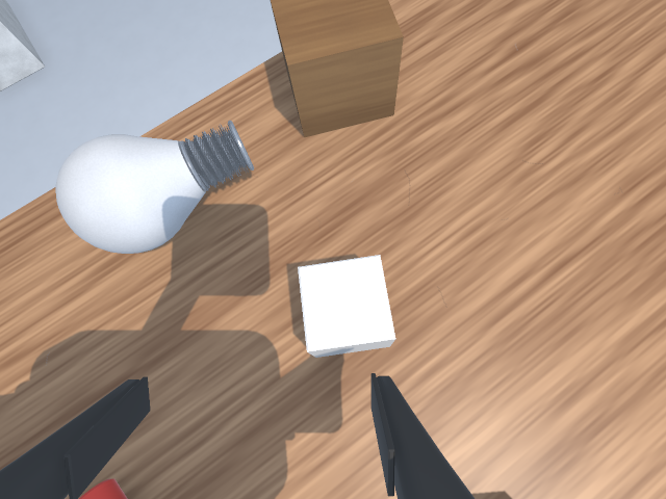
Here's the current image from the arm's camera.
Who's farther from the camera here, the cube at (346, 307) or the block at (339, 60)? The block.
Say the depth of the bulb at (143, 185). 159 mm.
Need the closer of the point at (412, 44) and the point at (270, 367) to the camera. The point at (270, 367).
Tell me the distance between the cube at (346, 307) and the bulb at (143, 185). 97 mm.
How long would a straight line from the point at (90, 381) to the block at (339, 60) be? 186 mm.
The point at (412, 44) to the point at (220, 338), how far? 201 mm.
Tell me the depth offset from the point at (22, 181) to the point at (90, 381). -921 mm.
